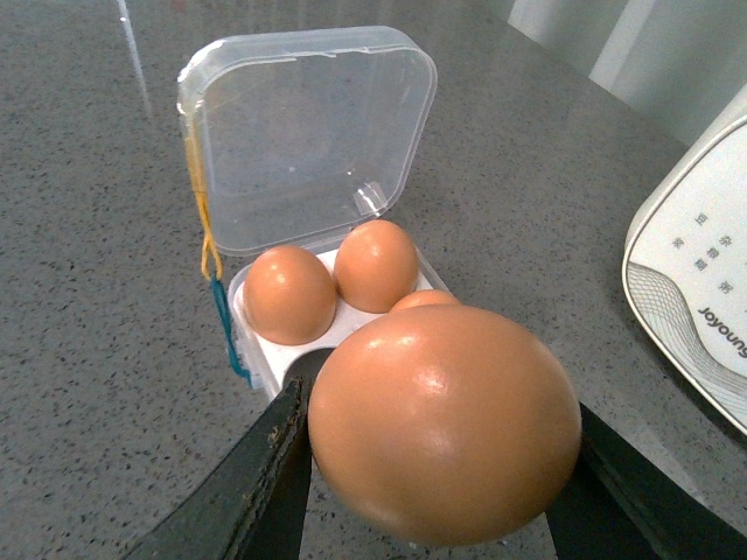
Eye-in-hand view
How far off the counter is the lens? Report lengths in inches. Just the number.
8.1
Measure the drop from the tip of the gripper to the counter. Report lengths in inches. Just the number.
4.6
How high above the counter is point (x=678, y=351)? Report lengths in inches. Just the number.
0.9
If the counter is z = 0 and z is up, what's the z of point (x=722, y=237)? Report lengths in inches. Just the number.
3.2
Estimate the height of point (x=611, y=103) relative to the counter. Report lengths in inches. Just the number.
0.0
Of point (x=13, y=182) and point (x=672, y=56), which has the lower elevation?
point (x=13, y=182)
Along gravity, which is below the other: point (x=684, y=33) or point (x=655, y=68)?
point (x=655, y=68)
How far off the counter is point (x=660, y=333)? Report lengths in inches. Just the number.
0.9
